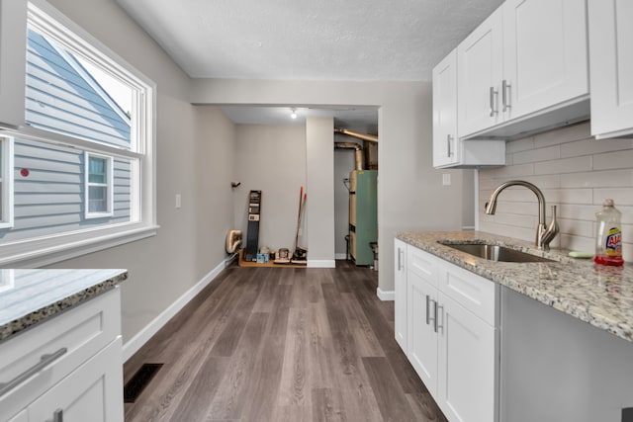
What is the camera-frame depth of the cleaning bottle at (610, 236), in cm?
107.8
